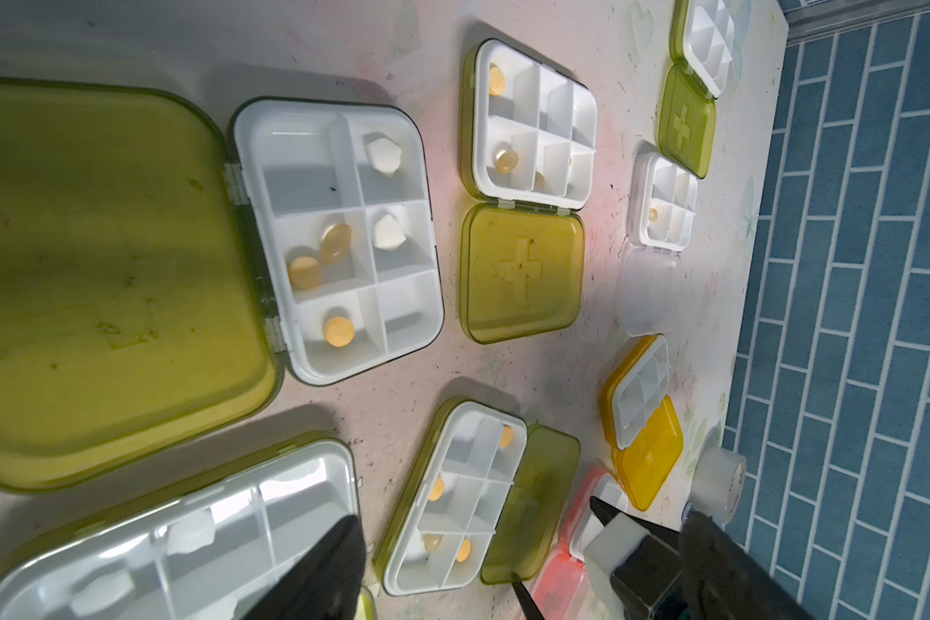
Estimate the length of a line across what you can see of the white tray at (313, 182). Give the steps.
Physical size ≈ 6.2 cm
Edges: (264, 248), (430, 214)
Size in pixels = sqrt((430 - 264)^2 + (248 - 214)^2) = 169 px
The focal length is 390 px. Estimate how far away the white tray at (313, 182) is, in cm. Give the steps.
Depth = focal length * physical size / size in pixels = 390 * 6.2 / 169 = 14.3 cm
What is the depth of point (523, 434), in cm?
25.3
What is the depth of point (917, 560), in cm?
52.5
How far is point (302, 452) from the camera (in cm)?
15.0
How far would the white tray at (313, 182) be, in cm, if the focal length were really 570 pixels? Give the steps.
Depth = focal length * physical size / size in pixels = 570 * 6.2 / 169 = 20.9 cm
